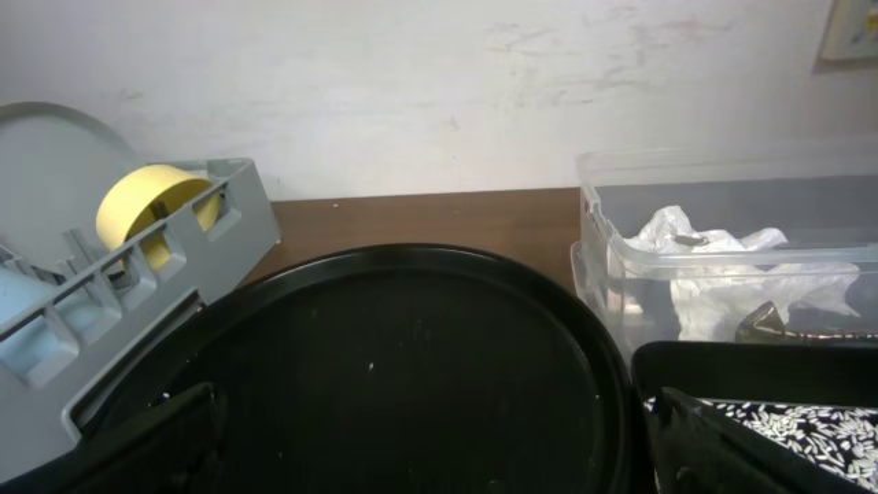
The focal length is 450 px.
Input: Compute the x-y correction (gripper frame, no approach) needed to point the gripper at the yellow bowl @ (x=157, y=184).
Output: left: 25.6 cm / down: 4.5 cm
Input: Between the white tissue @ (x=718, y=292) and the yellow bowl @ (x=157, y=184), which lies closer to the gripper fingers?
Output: white tissue
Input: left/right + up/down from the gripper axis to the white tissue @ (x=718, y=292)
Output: right: 18.3 cm / down: 7.6 cm
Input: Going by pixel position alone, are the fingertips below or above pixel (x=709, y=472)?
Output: above
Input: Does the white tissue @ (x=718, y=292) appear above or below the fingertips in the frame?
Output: above
